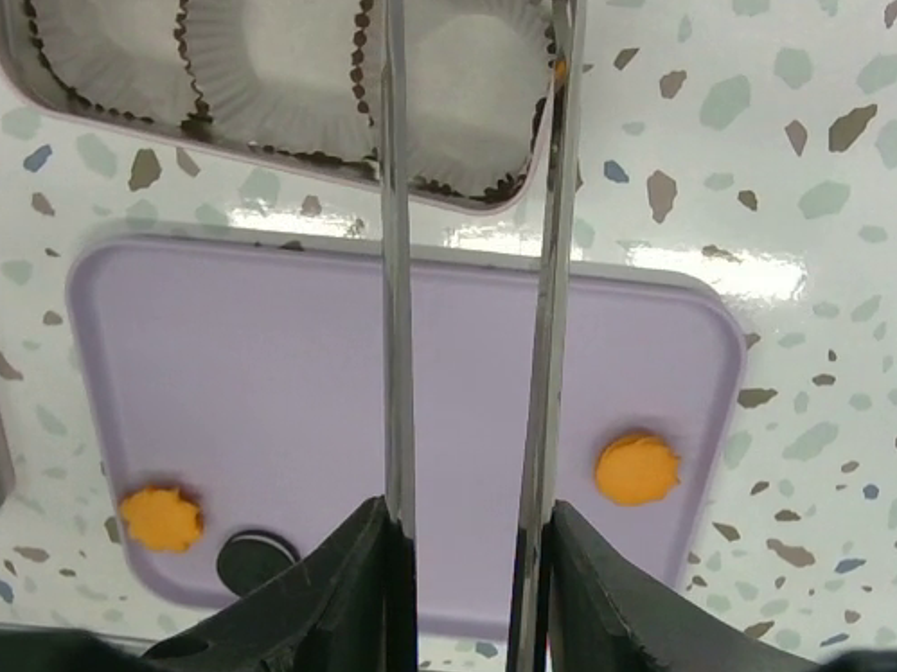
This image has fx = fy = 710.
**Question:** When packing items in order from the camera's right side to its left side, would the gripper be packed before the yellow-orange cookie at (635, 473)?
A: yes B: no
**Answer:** B

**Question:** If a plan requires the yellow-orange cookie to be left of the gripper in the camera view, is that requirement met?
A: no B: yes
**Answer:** A

